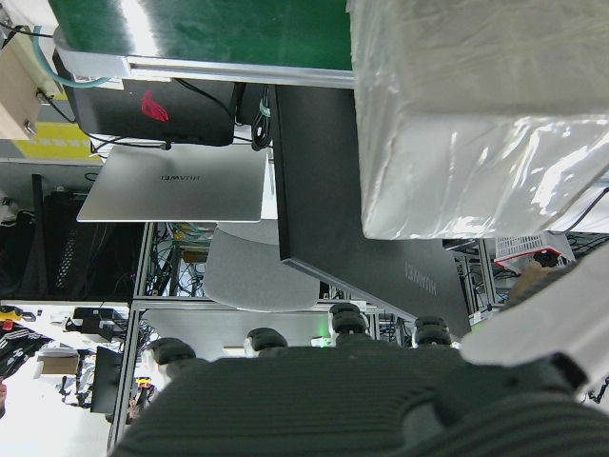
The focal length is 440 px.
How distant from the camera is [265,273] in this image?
1.619 metres

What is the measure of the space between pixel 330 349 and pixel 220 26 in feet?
0.858

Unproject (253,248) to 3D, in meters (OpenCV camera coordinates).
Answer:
(-0.193, 0.061, 1.628)

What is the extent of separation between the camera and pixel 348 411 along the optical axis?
0.097 meters

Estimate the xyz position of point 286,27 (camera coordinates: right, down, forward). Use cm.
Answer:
(-1.3, -14.3, 30.9)

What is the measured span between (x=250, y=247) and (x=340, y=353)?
1.522 metres

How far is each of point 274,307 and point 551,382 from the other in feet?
5.070

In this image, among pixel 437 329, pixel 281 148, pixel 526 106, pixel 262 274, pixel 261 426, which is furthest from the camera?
pixel 262 274

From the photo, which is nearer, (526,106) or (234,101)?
(526,106)

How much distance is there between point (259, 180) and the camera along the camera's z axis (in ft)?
2.693

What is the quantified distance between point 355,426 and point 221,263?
149.5 centimetres

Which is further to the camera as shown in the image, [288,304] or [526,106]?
[288,304]

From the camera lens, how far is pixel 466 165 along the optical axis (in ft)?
0.633

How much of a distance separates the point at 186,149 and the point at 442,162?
0.772m

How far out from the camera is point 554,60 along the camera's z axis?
0.181 meters

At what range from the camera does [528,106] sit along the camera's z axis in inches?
6.80

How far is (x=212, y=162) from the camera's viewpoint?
33.79 inches

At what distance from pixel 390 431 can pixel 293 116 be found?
1.145ft

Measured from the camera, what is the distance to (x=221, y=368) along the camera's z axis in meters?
0.113

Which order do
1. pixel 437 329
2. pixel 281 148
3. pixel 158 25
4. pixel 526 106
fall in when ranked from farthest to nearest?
pixel 281 148 → pixel 158 25 → pixel 437 329 → pixel 526 106

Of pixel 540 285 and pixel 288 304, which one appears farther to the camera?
pixel 288 304

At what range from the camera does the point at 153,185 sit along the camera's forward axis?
2.677ft

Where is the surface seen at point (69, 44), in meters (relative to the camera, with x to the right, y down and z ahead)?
(-0.175, -0.139, 0.326)
